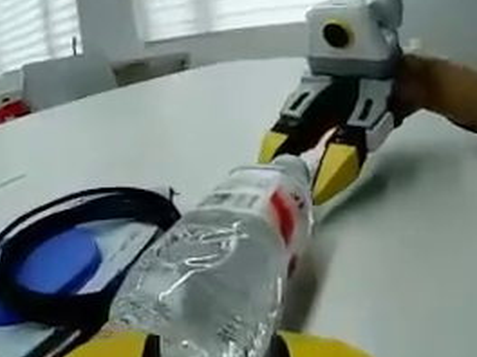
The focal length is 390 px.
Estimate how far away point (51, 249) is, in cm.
22.5
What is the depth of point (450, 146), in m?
0.357
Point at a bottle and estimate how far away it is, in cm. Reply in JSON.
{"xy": [205, 291], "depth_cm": 12.6}
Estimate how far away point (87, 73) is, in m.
1.600
